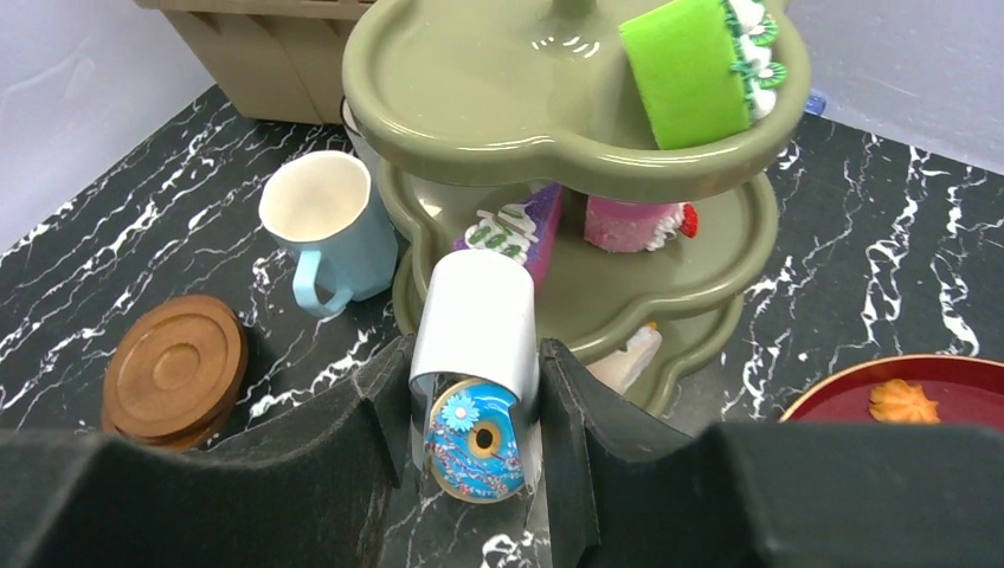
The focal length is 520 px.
Distance from camera: which is greater, the blue donut or the green cake? Reply in plain English.
=> Of the blue donut and the green cake, the more remote from the camera is the green cake.
Please tell me the depth of the tray at (695, 336) as seen from the camera. No need to be exact. Reply in plain English.
=> The tray at (695, 336) lies at roughly 16 inches from the camera.
what's the real distance the blue donut at (471, 449) to the tray at (695, 336)
No need to be exact. Reply in plain English.
=> distance from the blue donut at (471, 449) to the tray at (695, 336) is roughly 13 inches
Check the length of the blue donut. No need to be exact. Reply in plain English.
=> The object referred to as the blue donut is roughly 1 inch long.
